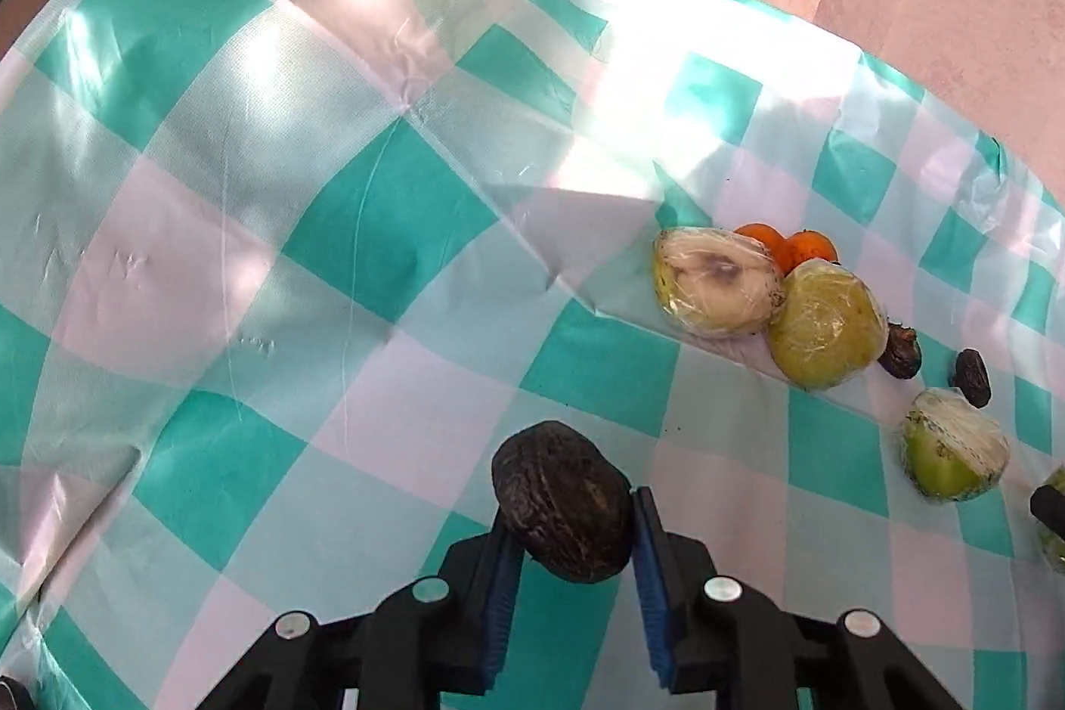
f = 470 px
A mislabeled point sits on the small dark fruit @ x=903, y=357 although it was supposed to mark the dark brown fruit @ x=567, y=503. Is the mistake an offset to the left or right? right
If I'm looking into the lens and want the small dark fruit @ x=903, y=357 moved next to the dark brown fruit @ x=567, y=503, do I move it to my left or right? right
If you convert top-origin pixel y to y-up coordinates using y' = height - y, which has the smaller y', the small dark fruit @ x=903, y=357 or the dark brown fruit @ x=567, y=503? the dark brown fruit
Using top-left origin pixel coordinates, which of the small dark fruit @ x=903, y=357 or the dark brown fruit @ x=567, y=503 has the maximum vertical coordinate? the dark brown fruit
